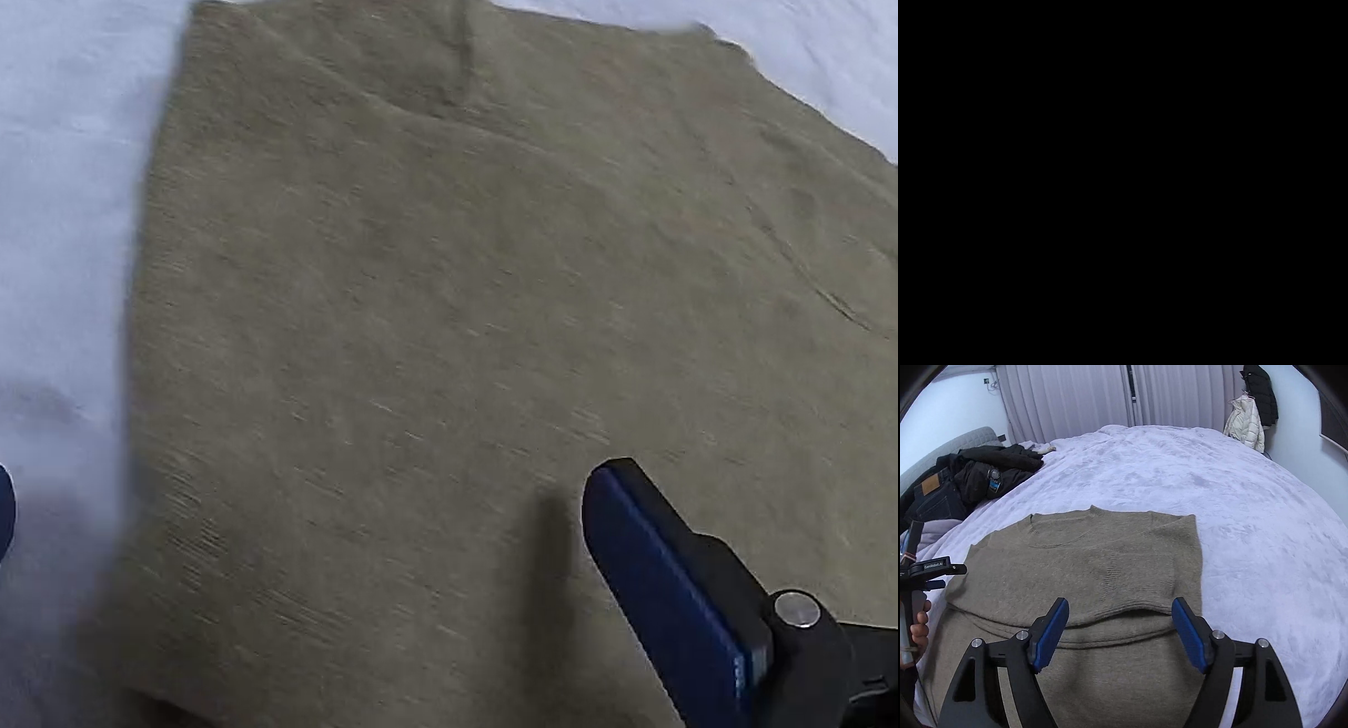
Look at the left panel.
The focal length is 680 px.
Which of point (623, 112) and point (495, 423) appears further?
point (623, 112)

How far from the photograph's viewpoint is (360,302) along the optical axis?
136 millimetres

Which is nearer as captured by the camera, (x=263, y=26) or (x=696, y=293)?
(x=263, y=26)

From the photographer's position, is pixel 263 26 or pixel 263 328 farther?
pixel 263 26

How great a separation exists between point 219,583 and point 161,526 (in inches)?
0.57

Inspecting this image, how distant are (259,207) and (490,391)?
61 millimetres

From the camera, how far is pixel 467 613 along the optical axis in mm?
126

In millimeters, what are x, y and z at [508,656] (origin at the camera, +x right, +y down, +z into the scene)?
(14, 58, 128)

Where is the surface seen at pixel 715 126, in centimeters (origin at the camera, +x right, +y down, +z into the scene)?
(9.0, -7.2, 20.1)

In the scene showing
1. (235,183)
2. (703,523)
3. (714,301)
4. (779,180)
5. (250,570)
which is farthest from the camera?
(779,180)

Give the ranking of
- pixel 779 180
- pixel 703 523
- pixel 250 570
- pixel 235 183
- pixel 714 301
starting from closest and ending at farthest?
pixel 250 570, pixel 235 183, pixel 703 523, pixel 714 301, pixel 779 180

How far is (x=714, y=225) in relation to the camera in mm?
186

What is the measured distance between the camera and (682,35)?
0.209 metres

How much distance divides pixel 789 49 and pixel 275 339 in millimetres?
252

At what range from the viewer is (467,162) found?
0.157m

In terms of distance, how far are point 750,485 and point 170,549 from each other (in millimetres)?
138

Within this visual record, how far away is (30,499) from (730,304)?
0.175 m

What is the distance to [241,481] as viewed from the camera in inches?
4.54

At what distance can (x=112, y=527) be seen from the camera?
0.114 m

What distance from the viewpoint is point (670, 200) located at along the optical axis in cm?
18.1

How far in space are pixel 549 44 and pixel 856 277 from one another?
0.136 metres

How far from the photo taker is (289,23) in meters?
0.155

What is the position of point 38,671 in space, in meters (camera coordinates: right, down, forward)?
(-0.070, 0.060, 0.099)
